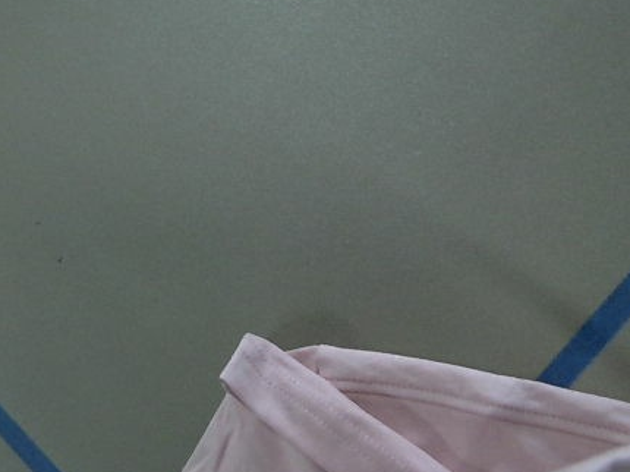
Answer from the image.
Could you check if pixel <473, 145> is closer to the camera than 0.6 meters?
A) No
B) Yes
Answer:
B
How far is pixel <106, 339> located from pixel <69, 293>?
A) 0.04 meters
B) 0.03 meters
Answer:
B
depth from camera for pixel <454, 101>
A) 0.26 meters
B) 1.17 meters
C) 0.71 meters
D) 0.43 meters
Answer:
A
